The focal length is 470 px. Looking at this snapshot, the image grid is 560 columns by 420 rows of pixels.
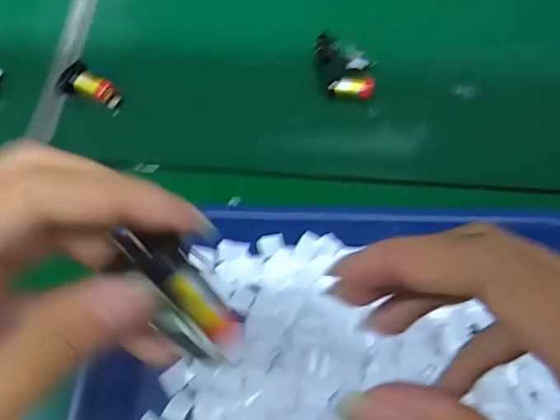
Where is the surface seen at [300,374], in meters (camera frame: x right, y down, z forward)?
(0.013, 0.105, 0.299)

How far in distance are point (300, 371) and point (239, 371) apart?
40mm

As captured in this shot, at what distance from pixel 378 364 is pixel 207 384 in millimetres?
109

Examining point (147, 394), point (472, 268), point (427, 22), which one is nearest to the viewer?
point (472, 268)

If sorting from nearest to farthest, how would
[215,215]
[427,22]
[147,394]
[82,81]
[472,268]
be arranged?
1. [472,268]
2. [147,394]
3. [215,215]
4. [82,81]
5. [427,22]

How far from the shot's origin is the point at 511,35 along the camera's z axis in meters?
0.603

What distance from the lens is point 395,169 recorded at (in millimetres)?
761

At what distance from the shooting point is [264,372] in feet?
0.994

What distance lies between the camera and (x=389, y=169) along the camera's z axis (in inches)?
30.41

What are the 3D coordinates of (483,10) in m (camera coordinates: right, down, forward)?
(0.276, -0.270, 0.636)

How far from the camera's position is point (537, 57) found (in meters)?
0.570

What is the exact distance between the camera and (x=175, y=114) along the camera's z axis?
0.833 metres

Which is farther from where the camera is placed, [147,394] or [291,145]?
[291,145]

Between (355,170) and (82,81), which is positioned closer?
(82,81)

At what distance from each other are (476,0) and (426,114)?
0.541 feet

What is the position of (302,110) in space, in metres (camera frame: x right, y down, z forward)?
(0.040, -0.177, 0.838)

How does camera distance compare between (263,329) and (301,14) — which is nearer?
(263,329)

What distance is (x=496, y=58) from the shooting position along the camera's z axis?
621mm

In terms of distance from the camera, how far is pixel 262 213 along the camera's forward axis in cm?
34.6

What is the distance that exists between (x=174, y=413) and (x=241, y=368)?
1.95 inches

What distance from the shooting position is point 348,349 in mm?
296

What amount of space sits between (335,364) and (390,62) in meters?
0.586

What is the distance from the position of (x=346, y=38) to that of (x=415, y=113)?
18.5 centimetres
